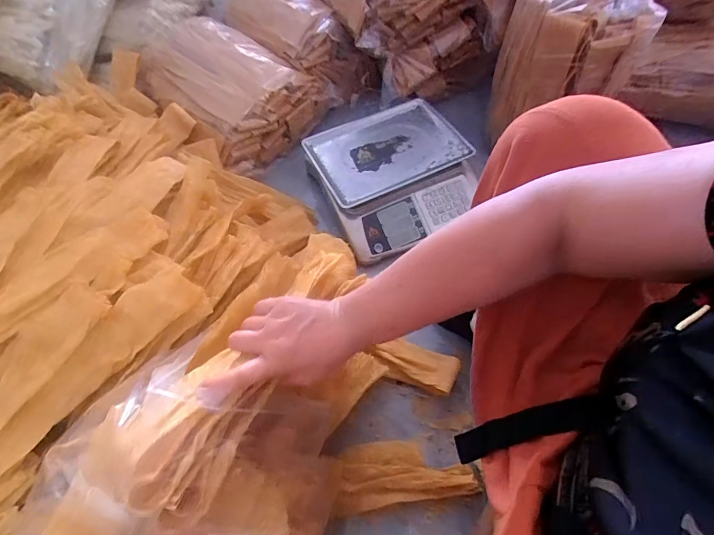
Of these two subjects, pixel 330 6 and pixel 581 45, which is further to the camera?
pixel 330 6

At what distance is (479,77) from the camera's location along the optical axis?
3.562ft

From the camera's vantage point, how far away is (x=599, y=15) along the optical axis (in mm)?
717

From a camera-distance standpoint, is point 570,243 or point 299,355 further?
point 299,355

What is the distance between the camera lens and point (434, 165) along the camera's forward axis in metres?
0.891

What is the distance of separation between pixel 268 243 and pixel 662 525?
24.04 inches

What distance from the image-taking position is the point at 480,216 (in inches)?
13.33

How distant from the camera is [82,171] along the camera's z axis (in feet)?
2.320

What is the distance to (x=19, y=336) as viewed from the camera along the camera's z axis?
52.4 centimetres

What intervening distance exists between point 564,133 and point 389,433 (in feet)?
1.810

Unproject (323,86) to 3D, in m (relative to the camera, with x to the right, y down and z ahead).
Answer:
(-0.088, -0.472, 1.010)

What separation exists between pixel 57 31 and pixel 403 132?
0.988m

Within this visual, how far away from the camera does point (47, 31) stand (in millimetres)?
1059

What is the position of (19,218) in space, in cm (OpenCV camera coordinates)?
(-53.0, -7.7, 60.7)

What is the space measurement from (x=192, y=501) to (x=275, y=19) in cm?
108.3

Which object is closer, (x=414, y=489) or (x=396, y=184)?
(x=414, y=489)

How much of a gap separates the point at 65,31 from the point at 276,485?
51.13 inches

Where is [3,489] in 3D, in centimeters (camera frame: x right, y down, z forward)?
(-47.5, 29.8, 52.0)

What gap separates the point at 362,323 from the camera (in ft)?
1.247

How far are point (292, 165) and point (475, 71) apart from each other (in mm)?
569

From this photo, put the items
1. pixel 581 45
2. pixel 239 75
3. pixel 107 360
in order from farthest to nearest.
pixel 239 75 → pixel 581 45 → pixel 107 360

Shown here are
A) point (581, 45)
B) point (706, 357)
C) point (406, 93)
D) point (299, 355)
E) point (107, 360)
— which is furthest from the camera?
point (406, 93)

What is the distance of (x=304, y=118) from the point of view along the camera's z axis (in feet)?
3.364
